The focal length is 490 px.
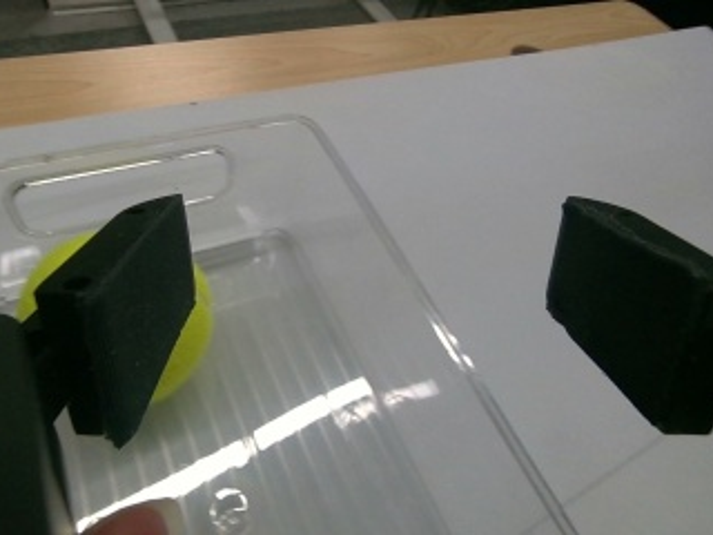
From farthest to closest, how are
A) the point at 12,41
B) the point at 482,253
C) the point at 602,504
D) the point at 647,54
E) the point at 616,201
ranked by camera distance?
the point at 12,41 > the point at 647,54 > the point at 616,201 > the point at 482,253 > the point at 602,504

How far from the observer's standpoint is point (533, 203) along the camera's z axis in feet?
1.061

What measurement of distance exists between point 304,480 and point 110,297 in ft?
0.483

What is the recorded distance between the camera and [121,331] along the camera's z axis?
0.243ft

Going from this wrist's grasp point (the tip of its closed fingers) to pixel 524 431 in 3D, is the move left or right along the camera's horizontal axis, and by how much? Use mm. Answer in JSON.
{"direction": "right", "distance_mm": 78}

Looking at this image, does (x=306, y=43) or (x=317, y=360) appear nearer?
(x=317, y=360)

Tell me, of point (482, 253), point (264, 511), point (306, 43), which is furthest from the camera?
point (306, 43)

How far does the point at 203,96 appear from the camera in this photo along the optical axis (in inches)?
13.91

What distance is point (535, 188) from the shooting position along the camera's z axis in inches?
13.16

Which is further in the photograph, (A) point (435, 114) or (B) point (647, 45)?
(B) point (647, 45)

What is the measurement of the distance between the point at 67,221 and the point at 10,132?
0.336 feet

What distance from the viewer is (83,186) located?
224 millimetres

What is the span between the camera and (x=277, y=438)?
0.200m

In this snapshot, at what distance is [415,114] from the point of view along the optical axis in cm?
35.1

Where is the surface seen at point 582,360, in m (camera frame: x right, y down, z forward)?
(0.120, 0.049, 0.261)

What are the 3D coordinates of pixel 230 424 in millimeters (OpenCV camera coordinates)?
(-52, 65, 198)

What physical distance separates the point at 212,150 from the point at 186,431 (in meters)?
0.116

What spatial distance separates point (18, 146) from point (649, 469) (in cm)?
37.3

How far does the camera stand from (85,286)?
70mm

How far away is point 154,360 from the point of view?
0.085 m

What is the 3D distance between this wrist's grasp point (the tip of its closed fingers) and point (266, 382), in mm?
125

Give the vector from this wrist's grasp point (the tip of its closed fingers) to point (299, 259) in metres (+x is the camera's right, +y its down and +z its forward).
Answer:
(-0.031, 0.000, 0.146)

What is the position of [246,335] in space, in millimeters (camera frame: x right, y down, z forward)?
(-51, 31, 223)

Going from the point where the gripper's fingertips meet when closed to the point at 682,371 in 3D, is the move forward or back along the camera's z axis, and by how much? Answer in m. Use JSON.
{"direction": "back", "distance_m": 0.033}

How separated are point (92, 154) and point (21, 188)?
0.094ft

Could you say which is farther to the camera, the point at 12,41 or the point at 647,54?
the point at 12,41
